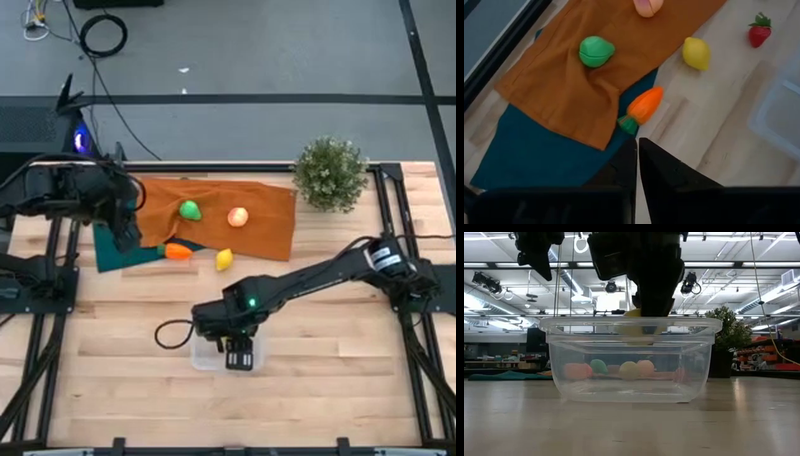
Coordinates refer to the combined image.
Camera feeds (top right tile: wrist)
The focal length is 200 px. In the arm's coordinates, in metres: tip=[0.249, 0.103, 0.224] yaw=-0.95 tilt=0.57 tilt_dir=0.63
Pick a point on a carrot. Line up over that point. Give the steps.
Carrot: pixel (641, 108)
Going straight down, the gripper lands at: (627, 156)
Offset right in the picture ≈ 0.022 m
Offset up in the picture ≈ 0.072 m
Picture right, in the arm's axes = (cos(yaw), sin(yaw)) = (cos(-0.95), sin(-0.95)) = (0.582, -0.813)
Picture up, in the arm's axes = (-sin(yaw), cos(yaw)) = (0.813, 0.582)
Move = offset right * picture right + offset up * picture up = 0.022 * (0.582, -0.813) + 0.072 * (0.813, 0.582) = (0.071, 0.024) m
Goal = tip + move = (0.249, 0.103) + (0.071, 0.024) = (0.320, 0.127) m
Length of the move = sqrt(0.071^2 + 0.024^2) = 0.075 m
Already lined up (within 0.02 m)? 0.075 >= 0.02, so no
